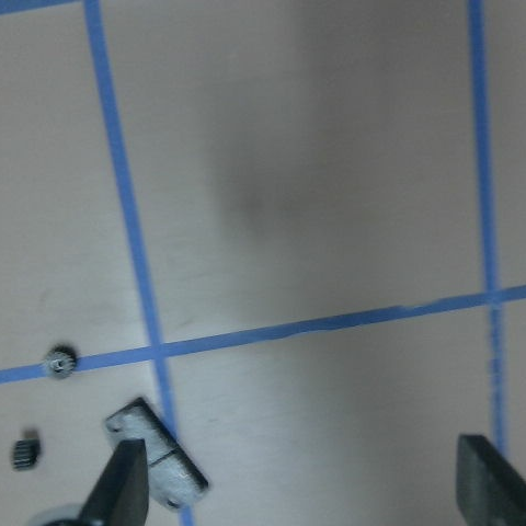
Under 100mm from my fingertips to the small gear near (x=26, y=449)? -> Nope
